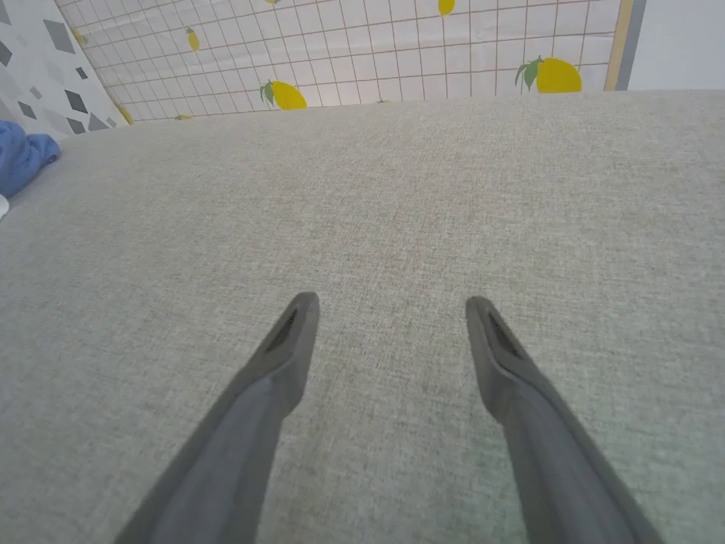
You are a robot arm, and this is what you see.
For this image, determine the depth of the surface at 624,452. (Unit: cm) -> 9.2 cm.
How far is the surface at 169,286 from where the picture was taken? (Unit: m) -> 0.182 m.
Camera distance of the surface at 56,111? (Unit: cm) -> 118.4 cm.
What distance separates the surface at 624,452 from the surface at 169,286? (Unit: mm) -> 187 mm.
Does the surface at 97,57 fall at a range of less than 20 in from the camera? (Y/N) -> N.
